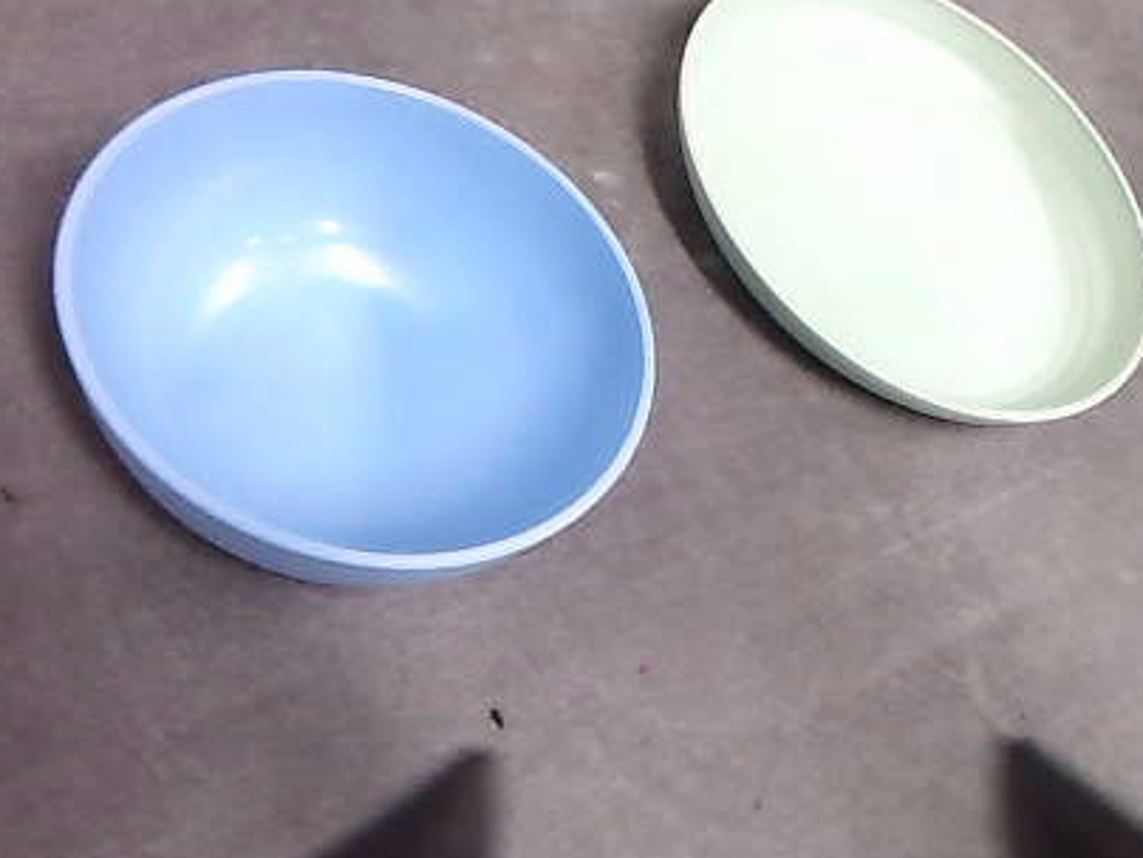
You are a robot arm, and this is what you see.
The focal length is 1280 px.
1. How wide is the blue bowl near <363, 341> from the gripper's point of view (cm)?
I'd put it at 13.9 cm.
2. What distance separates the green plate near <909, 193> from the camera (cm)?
49.0 cm or so.
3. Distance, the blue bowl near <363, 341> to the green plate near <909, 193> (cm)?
Best guess: 22.8 cm.
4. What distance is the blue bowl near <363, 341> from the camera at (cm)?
The depth is 35.0 cm.
